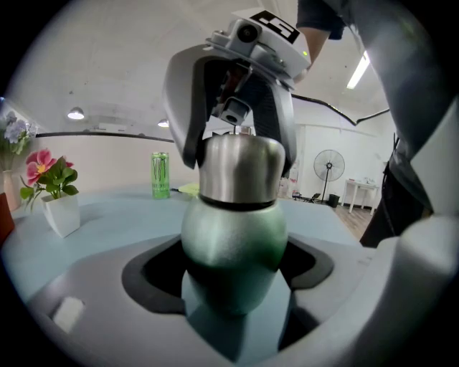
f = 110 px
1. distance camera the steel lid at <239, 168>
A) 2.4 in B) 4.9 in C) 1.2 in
A) 2.4 in
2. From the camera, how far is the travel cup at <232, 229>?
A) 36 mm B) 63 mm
B) 63 mm
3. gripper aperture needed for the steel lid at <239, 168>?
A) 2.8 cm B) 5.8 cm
B) 5.8 cm
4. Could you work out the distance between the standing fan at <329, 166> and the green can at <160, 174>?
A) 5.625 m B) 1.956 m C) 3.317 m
C) 3.317 m
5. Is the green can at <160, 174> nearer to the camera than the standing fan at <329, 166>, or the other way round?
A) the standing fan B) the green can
B) the green can
